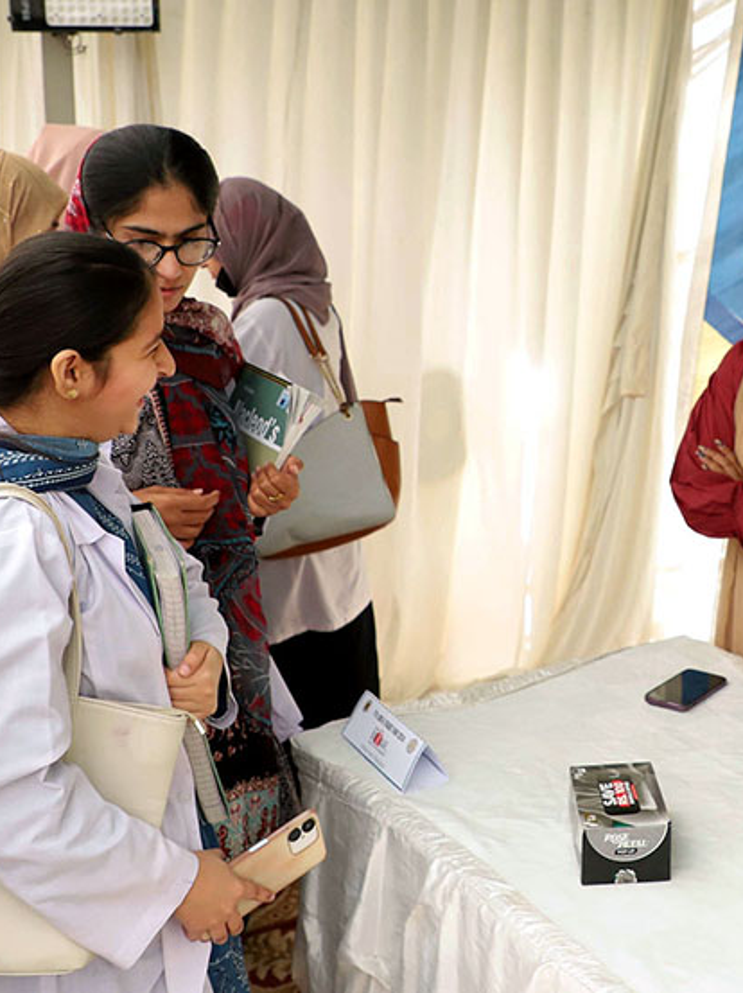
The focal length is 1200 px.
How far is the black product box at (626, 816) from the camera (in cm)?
147.5
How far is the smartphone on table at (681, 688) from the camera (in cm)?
198.4
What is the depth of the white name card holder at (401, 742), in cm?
172.7
